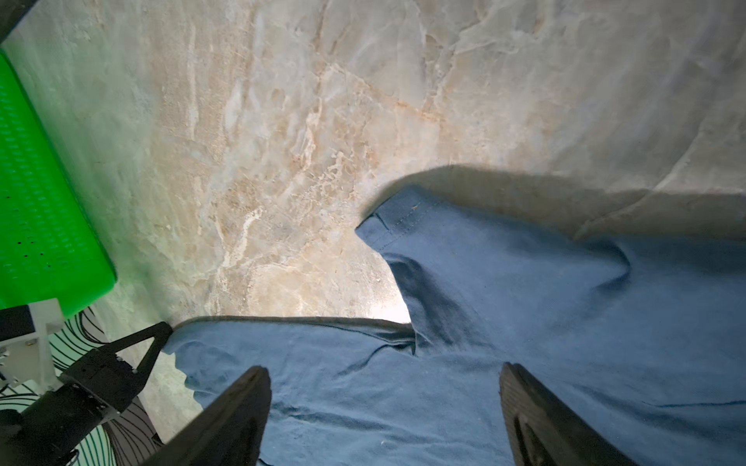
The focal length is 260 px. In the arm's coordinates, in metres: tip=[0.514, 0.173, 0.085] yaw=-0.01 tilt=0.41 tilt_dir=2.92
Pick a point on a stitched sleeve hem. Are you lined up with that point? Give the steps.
Stitched sleeve hem: at (403, 222)
Spot straight below the gripper: (431, 272)
Offset right in the picture ~ -0.017 m
Offset up in the picture ~ 0.031 m
Picture right, in the arm's axes = (cos(yaw), sin(yaw)) = (cos(-0.01), sin(-0.01)) = (1.000, -0.010)
Picture up, in the arm's axes = (-sin(yaw), cos(yaw)) = (0.010, 1.000)
Move = offset right * picture right + offset up * picture up = -0.017 * (1.000, -0.010) + 0.031 * (0.010, 1.000) = (-0.017, 0.031) m
Target = tip + move = (0.514, 0.173) + (-0.017, 0.031) = (0.497, 0.204) m
Distance to move = sqrt((-0.017)**2 + 0.031**2) = 0.035 m
Lined up (within 0.02 m)? 0.035 >= 0.02, so no
